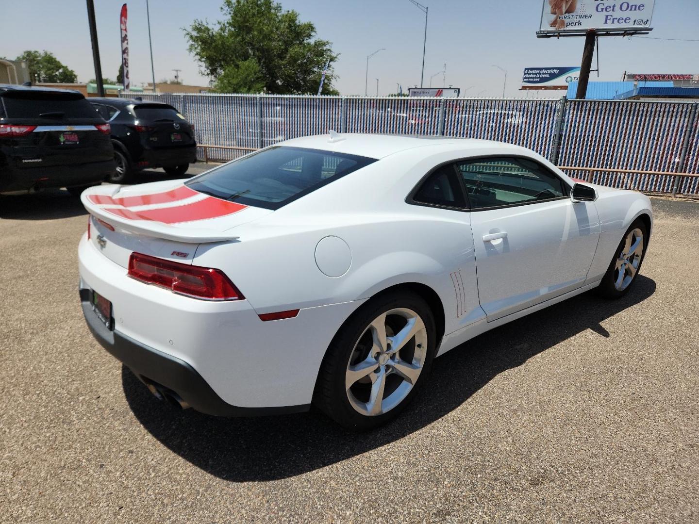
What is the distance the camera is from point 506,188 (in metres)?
3.42

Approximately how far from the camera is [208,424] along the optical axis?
8.34 feet

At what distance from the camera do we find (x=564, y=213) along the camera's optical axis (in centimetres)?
345

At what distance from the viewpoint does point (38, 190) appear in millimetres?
6781

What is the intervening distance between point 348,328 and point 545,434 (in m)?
1.23

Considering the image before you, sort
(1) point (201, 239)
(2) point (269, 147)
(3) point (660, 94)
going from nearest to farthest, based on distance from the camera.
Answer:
(1) point (201, 239) < (2) point (269, 147) < (3) point (660, 94)

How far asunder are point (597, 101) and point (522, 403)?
1174 centimetres

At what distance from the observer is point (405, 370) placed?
8.40ft

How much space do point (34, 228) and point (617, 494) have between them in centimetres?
691

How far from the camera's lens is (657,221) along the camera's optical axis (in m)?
8.34

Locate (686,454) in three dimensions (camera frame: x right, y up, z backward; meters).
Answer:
(1.66, -0.95, -2.41)

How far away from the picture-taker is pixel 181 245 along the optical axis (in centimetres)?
195

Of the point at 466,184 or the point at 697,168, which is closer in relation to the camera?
the point at 466,184

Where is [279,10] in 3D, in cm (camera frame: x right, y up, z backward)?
(-593, 2122, -4134)

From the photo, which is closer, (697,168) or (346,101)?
(697,168)

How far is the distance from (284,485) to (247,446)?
1.09 feet

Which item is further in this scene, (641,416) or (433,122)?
(433,122)

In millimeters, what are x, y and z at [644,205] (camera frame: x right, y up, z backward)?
(2619, 501, -4340)

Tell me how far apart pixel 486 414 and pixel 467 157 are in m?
1.50

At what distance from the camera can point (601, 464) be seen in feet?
7.63

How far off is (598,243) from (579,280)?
1.10 feet

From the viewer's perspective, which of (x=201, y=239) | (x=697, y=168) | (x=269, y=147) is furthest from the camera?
(x=697, y=168)

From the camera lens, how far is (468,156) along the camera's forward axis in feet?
9.80
